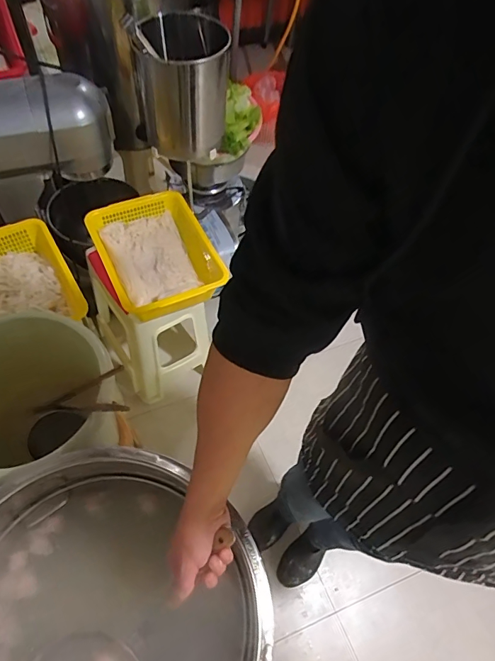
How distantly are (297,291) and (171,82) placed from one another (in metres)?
0.864

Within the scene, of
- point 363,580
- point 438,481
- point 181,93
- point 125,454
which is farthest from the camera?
point 363,580

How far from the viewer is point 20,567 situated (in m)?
0.601

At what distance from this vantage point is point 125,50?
1.513 m

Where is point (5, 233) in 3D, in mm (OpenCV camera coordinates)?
(-655, -256, 1134)

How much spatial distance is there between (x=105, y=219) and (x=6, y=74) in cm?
42.7

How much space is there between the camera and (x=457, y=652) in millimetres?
1164

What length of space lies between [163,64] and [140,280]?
0.488 m

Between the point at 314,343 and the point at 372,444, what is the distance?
0.176 m

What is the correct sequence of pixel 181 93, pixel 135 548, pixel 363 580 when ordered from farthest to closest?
pixel 363 580 → pixel 181 93 → pixel 135 548

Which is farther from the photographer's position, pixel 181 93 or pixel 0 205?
pixel 0 205

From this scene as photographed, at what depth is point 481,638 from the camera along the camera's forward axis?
1.182 m

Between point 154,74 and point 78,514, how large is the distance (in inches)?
34.99

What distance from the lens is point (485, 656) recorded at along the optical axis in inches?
45.73

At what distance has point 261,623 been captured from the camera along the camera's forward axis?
49.1 cm

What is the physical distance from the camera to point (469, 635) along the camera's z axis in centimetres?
118.6

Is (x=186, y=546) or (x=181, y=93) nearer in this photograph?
(x=186, y=546)

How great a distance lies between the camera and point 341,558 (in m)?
1.234

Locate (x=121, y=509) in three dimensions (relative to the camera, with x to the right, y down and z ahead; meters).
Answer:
(-0.213, 0.303, 0.670)

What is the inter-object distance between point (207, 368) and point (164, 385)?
106.7 cm

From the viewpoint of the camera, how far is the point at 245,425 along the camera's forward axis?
0.437m

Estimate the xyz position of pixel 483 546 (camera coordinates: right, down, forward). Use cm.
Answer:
(24.3, 22.4, 43.1)

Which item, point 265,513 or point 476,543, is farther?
point 265,513
